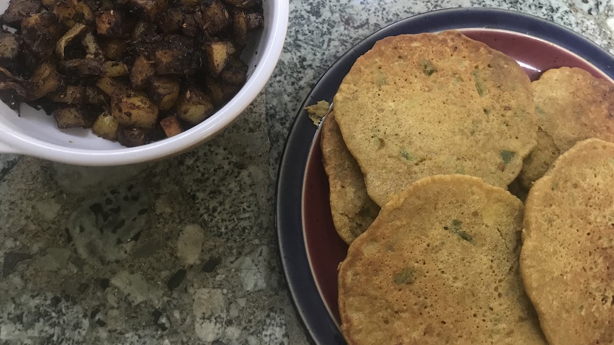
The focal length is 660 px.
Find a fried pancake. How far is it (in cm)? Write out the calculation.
Location: (434, 112)
Edges: (335, 112), (533, 112)
Span in pixels = 533 - 335 = 198 px
Physical span ≈ 12.0 cm
Depth = focal length * physical span / span in pixels = 660 * 12.0 / 198 = 40.0 cm
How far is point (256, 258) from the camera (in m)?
0.433
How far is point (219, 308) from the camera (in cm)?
42.6
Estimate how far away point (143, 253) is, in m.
0.430
